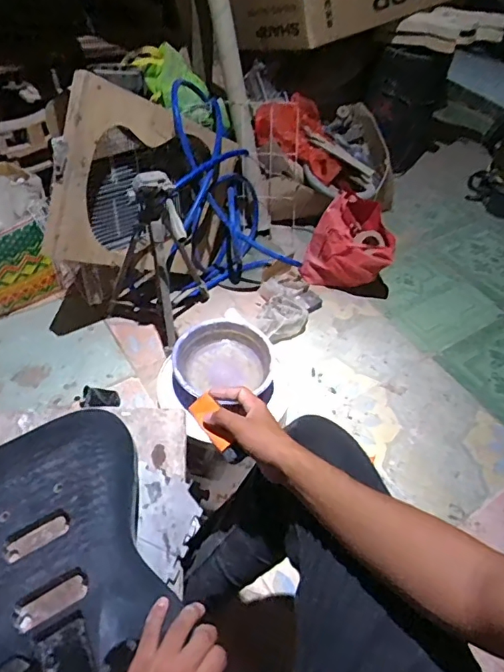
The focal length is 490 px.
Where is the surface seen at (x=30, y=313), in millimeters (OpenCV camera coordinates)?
(-683, -71, 1499)

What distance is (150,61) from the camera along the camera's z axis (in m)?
1.610

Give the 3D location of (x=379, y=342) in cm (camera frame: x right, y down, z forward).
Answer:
(39.2, 2.0, 150.9)

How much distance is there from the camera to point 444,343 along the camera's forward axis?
1536 millimetres

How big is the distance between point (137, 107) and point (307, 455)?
1032 millimetres

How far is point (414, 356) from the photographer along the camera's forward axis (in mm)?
1475

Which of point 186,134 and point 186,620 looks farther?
point 186,134

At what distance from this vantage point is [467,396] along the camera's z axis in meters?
1.399

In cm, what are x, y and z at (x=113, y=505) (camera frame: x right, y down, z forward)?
(-18.1, 22.2, 64.4)

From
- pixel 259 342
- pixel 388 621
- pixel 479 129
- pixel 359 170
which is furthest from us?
pixel 479 129

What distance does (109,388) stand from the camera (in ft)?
4.465

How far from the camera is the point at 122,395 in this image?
1.347 metres

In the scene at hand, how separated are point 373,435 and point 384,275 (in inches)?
24.57

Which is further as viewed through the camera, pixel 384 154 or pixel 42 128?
pixel 384 154

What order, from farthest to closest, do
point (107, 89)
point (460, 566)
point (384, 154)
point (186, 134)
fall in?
point (384, 154), point (186, 134), point (107, 89), point (460, 566)

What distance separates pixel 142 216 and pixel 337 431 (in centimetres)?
74.4

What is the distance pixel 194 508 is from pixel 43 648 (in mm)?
257

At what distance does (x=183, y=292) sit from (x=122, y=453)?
2.841 feet

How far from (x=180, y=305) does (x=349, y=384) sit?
567 millimetres

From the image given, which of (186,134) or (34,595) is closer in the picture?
(34,595)

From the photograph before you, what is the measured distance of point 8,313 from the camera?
57.66 inches

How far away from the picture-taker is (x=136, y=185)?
3.594ft

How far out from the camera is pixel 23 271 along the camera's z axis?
1.397 meters
